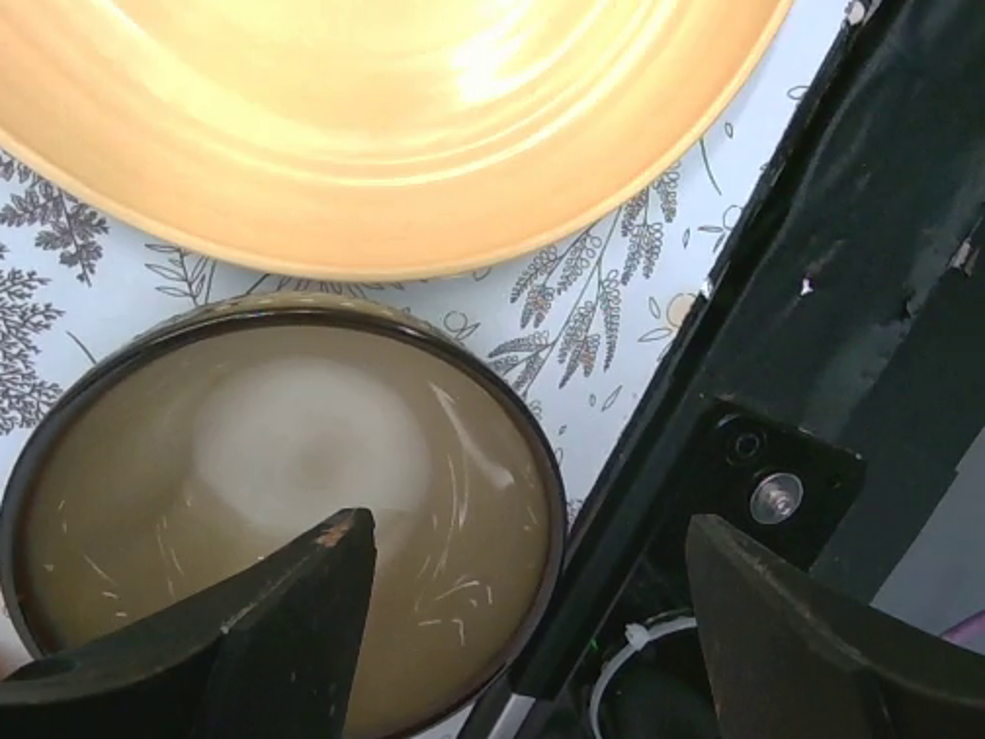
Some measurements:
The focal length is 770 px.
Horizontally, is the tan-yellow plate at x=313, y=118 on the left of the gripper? yes
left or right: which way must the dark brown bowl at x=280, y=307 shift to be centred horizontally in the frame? right
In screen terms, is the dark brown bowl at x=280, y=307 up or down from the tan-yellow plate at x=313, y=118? down
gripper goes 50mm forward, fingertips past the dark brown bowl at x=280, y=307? yes
